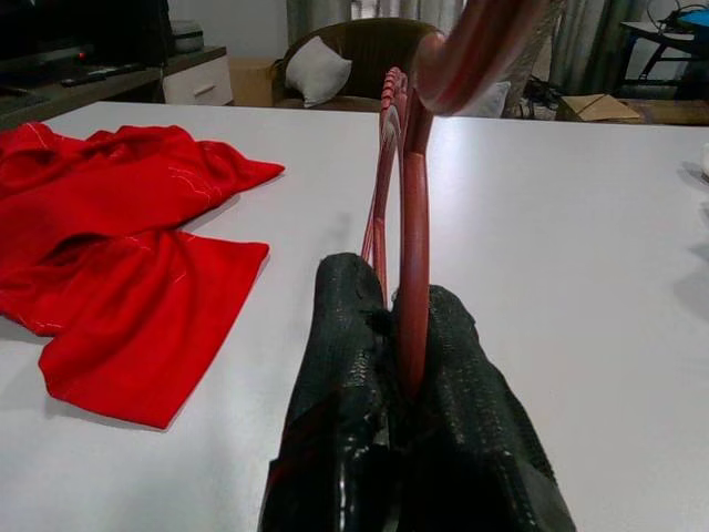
[request] Give the depth of point (605, 447) relative to the camera. (Unit: inches)
[reply] 8
[request] In terms of distance to the camera, which is greater: point (422, 160) or point (315, 210)?
[reply] point (315, 210)
[request] Which has more distance from the camera: point (314, 207) or the red bar at pixel (412, 278)?
[reply] point (314, 207)
[request] how far away is point (76, 308) from the camera in this shot
(Unit: inches)
[reply] 10
